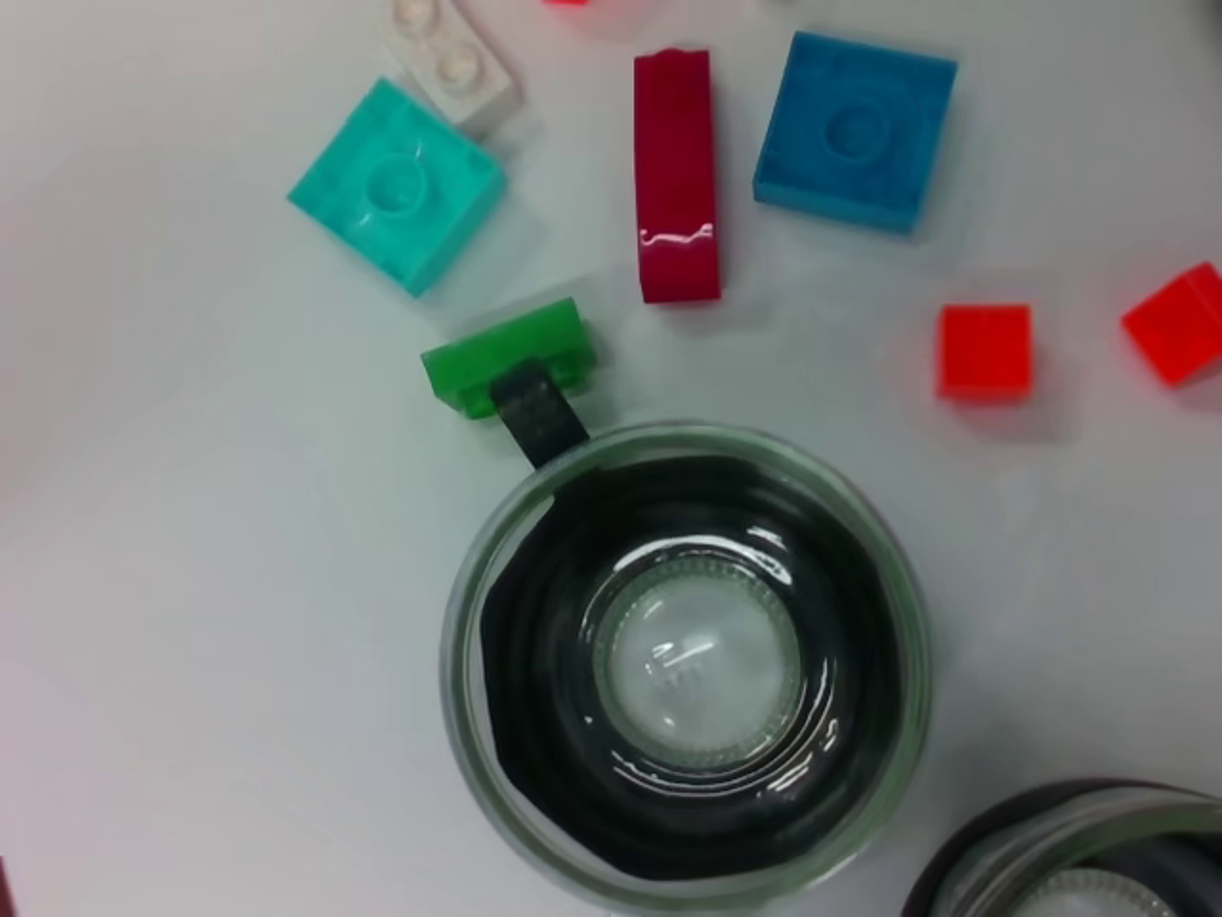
Of the two ends of the x-interval covering the blue block at column 850, row 148 and the small green block at column 548, row 335, which, left or right, is set by the small green block at column 548, row 335?
A: right
B: left
B: left
If the arm must stay on the far side of the small white block at column 430, row 39 from the red block at column 676, row 163, which side of the small white block at column 430, row 39 should it be on, right or left?
A: right
B: left
B: left
Which side of the blue block at column 850, row 148 do I nudge, left or right, so it ends up farther from the middle of the image?
A: left
B: right
A: left
Which of the red block at column 676, row 163 or the small white block at column 430, row 39 does not have the other one to its left, from the camera's view?
A: the red block
B: the small white block
B: the small white block
